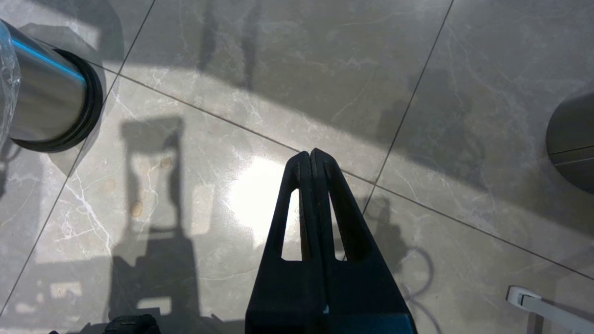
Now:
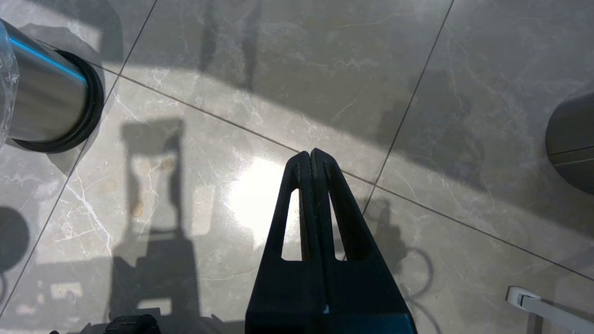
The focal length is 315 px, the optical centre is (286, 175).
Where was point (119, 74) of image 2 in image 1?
[118, 73]
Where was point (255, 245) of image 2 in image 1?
[255, 244]
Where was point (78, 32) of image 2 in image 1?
[77, 31]
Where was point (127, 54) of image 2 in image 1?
[126, 53]
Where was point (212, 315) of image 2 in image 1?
[212, 315]
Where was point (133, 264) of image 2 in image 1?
[132, 264]
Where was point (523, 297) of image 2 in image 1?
[523, 296]
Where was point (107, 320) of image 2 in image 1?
[107, 320]
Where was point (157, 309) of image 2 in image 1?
[157, 309]
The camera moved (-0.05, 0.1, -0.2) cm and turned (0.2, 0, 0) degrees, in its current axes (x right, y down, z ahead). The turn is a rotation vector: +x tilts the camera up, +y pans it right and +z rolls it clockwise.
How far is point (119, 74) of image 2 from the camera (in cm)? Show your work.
In image 1: (118, 73)
Lens distortion: small
With the camera's turn undone = (118, 73) rotated by (-0.2, 0, 0) degrees = (118, 74)
Disparity in x = 118 − 119 = -1 px, too small to triangulate
Depth ≈ 67.9 cm
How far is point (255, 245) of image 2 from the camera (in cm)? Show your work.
In image 1: (255, 244)
Lens distortion: small
With the camera's turn undone = (255, 244) rotated by (-0.2, 0, 0) degrees = (255, 245)
Disparity in x = 255 − 255 = 0 px, too small to triangulate
Depth ≈ 63.2 cm
